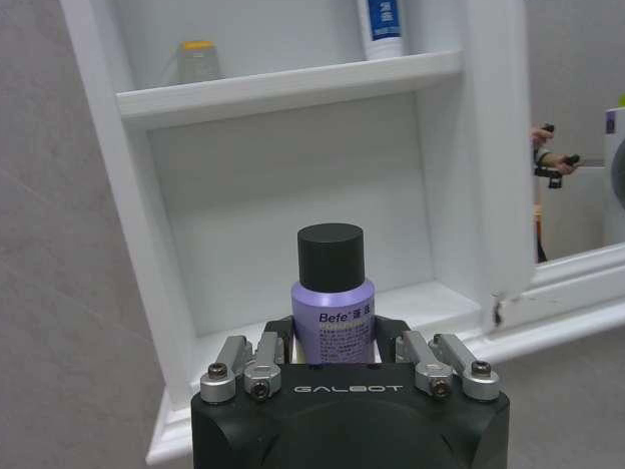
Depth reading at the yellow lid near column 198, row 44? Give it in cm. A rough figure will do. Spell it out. thirty-four centimetres
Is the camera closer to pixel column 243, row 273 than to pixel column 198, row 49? no
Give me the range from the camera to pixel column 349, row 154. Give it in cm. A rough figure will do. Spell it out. forty-one centimetres
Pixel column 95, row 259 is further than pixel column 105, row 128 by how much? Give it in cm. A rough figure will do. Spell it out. eleven centimetres
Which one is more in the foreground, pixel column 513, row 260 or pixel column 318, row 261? pixel column 318, row 261
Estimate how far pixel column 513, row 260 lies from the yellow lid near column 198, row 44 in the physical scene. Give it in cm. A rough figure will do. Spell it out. thirty-three centimetres
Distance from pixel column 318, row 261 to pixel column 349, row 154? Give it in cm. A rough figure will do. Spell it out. twenty-three centimetres
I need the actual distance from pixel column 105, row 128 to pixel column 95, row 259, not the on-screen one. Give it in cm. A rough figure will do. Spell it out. sixteen centimetres
